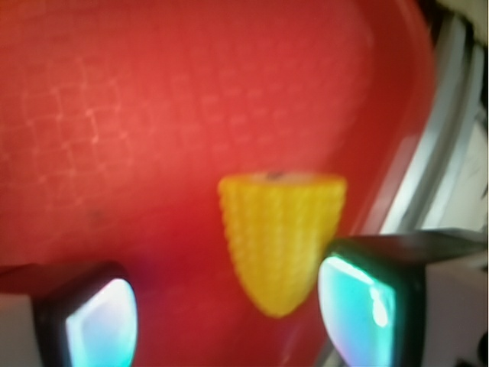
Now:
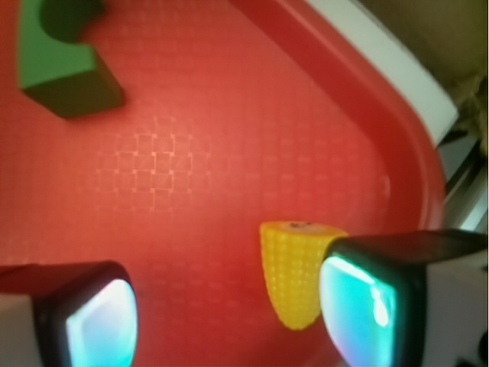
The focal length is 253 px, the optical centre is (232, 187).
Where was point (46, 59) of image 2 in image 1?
out of view
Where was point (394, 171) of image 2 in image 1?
[376, 19]
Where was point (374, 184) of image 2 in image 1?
[356, 38]
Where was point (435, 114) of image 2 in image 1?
out of view
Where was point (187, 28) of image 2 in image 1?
out of view
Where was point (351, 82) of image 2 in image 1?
out of view
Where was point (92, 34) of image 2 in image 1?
out of view
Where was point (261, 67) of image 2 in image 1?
out of view
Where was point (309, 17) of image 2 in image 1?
out of view
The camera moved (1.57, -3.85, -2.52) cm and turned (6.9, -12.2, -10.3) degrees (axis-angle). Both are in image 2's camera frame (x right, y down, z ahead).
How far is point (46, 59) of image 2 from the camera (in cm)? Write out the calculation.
In image 1: out of view, so can't triangulate
Estimated depth ≈ 8.7 cm
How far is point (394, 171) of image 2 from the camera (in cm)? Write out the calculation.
In image 1: (376, 19)
Lens distortion: too large to triangulate
Estimated depth ≈ 11.5 cm
